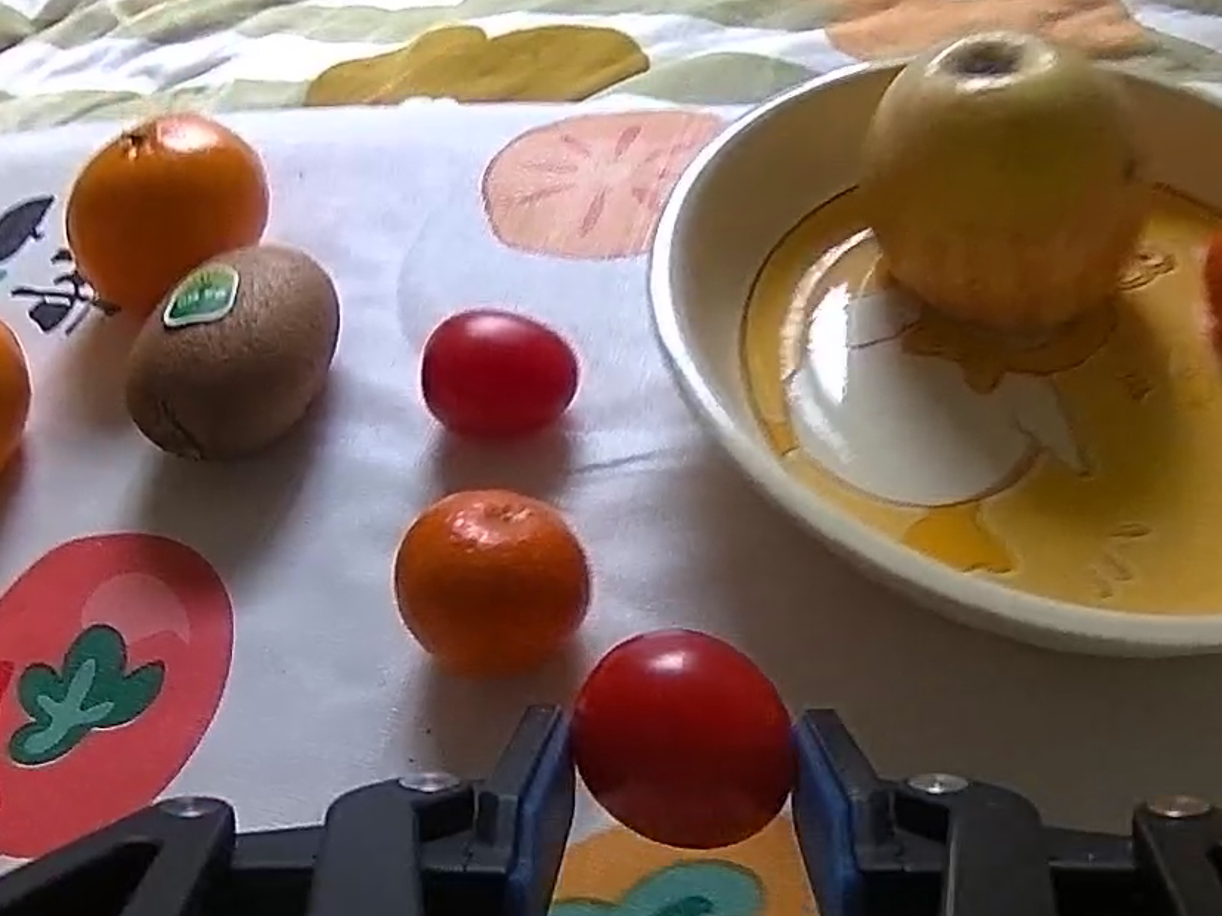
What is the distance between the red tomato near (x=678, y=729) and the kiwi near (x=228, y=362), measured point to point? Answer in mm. Looks like 155 millimeters.
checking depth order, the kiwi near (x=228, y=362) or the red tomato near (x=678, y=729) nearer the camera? The red tomato is closer to the camera.
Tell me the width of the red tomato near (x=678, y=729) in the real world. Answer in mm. I'd put it at 29 millimeters.
